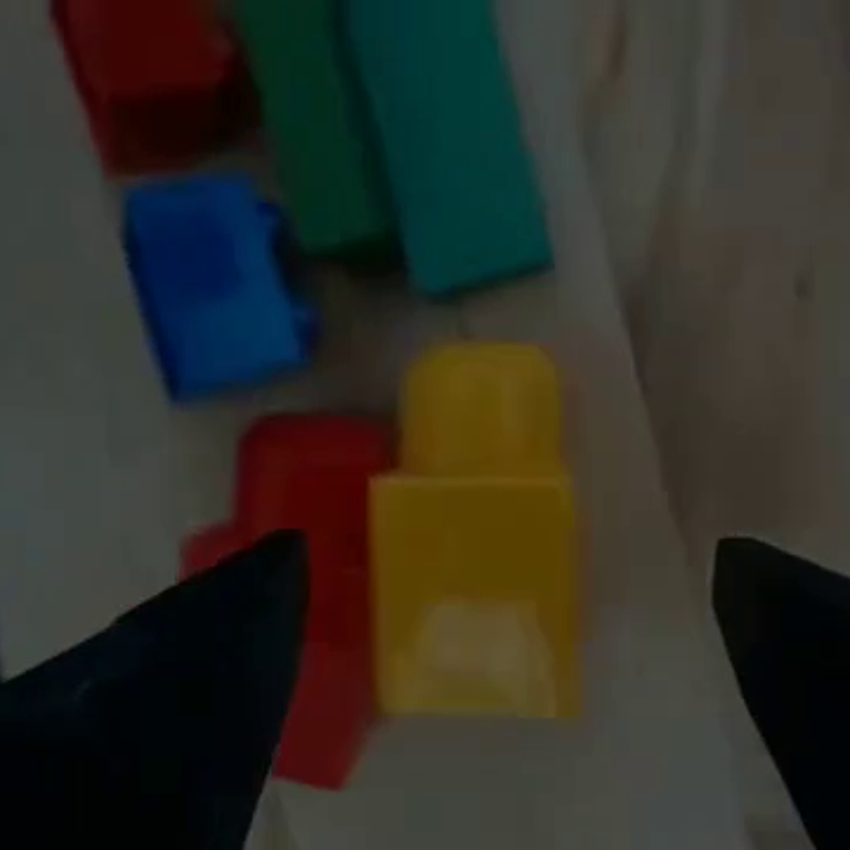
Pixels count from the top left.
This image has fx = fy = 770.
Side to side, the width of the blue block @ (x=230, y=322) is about 2.2 cm.
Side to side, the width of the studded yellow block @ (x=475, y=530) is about 3.0 cm.
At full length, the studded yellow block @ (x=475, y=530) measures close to 5.6 cm.
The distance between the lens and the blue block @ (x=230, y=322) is 11.9 cm.
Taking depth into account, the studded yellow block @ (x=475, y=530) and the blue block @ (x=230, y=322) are 5.0 cm apart.
